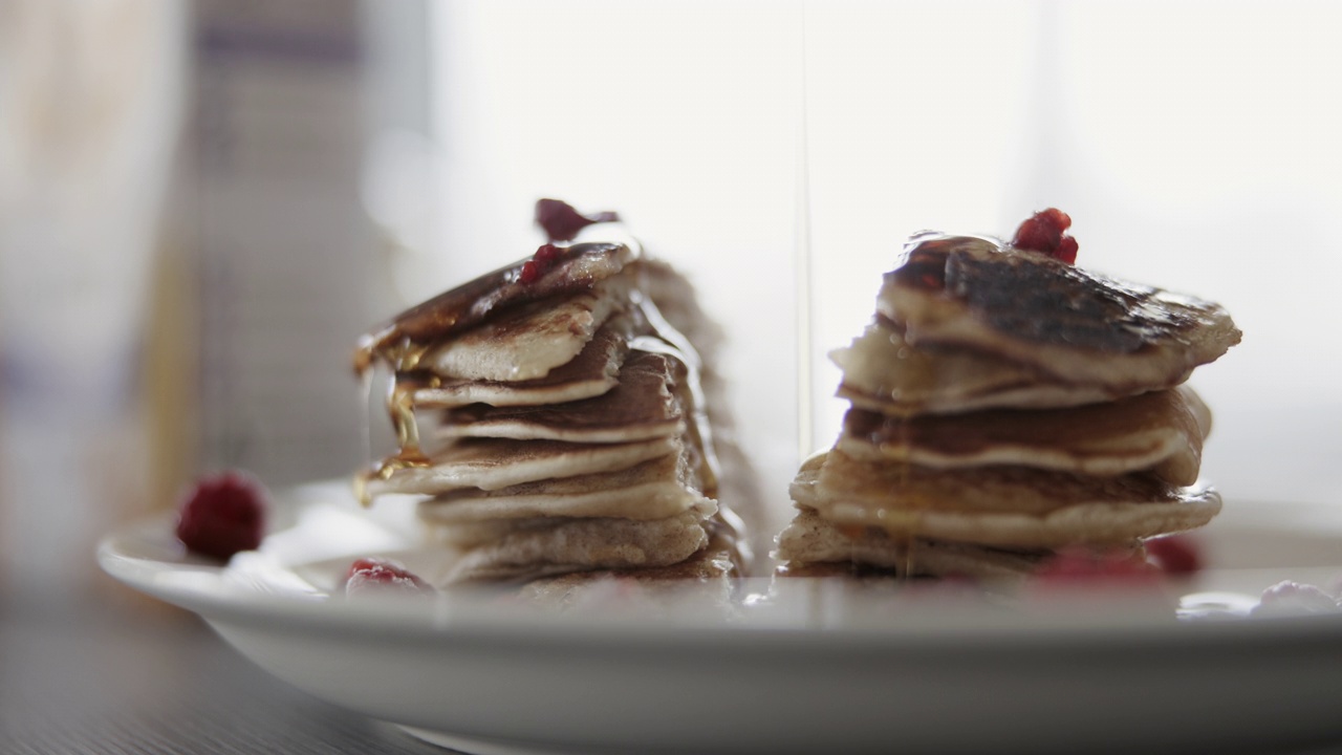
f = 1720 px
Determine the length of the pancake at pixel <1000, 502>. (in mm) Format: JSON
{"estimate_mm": 77}
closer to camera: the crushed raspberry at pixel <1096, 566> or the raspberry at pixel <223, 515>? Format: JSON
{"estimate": "crushed raspberry"}
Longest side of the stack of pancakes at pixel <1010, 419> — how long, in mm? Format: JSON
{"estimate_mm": 87}
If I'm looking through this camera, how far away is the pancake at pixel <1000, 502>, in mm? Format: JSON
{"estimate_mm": 309}
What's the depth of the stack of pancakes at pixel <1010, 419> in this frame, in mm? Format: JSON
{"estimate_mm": 316}
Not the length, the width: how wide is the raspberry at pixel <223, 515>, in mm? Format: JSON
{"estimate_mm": 21}
